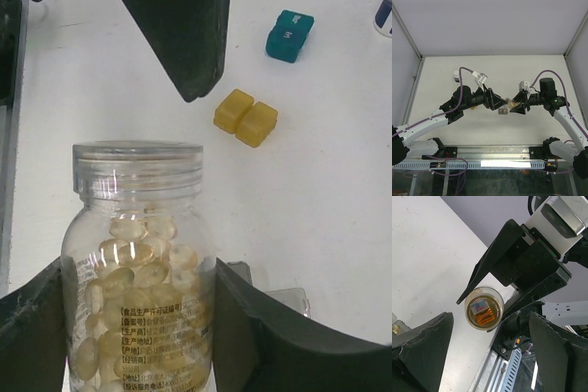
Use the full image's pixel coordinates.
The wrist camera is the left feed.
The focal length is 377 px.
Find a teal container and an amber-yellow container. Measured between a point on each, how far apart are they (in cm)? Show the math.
Teal container: at (290, 34), depth ≈ 43.0 cm
Amber-yellow container: at (246, 117), depth ≈ 39.1 cm
Offset across the image ≈ 12.3 cm
Depth offset = 43.0 - 39.1 = 3.9 cm
Straight-line distance = √(offset across the image² + depth offset²) = √(12.3² + 3.9²) = 12.9 cm
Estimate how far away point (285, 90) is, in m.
0.43
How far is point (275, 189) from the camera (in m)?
0.38
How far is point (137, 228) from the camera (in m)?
0.10
